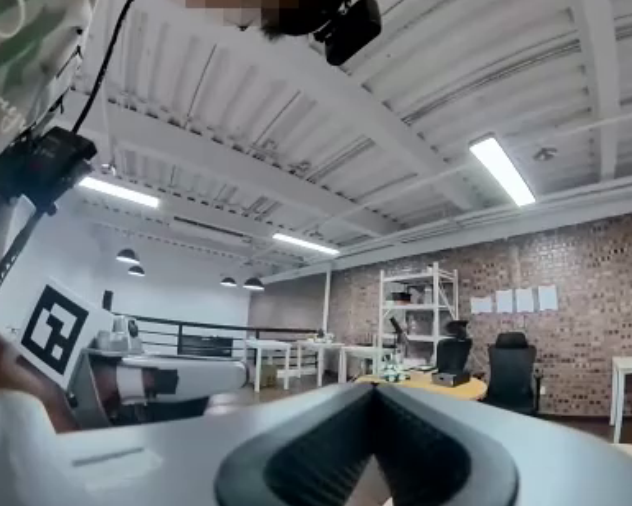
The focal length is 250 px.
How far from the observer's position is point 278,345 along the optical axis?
4109 mm

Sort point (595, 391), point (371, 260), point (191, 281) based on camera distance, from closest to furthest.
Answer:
point (595, 391)
point (371, 260)
point (191, 281)

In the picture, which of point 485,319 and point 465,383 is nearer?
point 465,383

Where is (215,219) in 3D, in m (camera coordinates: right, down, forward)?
(-1.745, -0.579, 4.322)

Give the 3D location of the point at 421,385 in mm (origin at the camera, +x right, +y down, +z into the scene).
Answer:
(715, 959, 1522)

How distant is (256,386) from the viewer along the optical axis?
142.47 inches

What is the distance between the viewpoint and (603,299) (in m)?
1.49

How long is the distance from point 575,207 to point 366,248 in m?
3.38

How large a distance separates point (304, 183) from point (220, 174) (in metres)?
1.05

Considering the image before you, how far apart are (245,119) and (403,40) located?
1.59m

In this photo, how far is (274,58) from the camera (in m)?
1.35

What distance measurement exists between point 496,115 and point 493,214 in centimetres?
131.7

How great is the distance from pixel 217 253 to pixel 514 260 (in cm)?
583.4

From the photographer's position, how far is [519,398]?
63.56 inches

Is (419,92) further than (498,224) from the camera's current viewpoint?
No

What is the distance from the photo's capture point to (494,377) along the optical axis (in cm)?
190.4

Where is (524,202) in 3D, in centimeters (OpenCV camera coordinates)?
(198.2, -52.0, 183.2)

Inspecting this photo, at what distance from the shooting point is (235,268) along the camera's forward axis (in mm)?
6147

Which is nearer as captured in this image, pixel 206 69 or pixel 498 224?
pixel 206 69

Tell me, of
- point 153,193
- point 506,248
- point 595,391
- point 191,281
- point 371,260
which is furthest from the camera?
point 191,281

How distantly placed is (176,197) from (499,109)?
4.58 meters

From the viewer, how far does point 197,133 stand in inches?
100.56

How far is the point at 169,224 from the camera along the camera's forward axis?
440.2 centimetres
